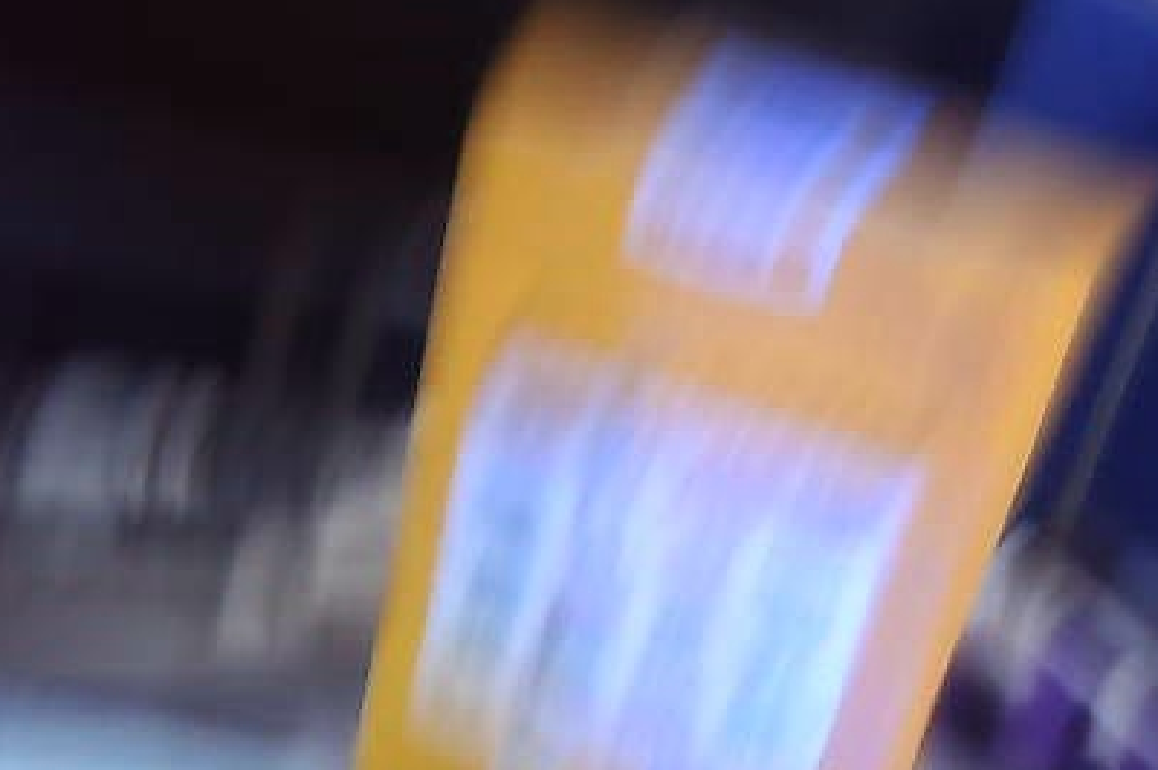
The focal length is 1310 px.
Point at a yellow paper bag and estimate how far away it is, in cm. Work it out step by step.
Pixel: (710, 554)
Edge pixels: (410, 477), (941, 667)
Apparent span = √((941 - 410)² + (667 - 477)²) = 564 px
Physical span ≈ 15.1 cm
Distance from the camera = focal length × physical span / apparent span = 1310 × 15.1 / 564 = 35.1 cm
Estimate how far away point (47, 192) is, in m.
0.496
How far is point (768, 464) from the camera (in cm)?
32.6
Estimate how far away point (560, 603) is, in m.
0.349
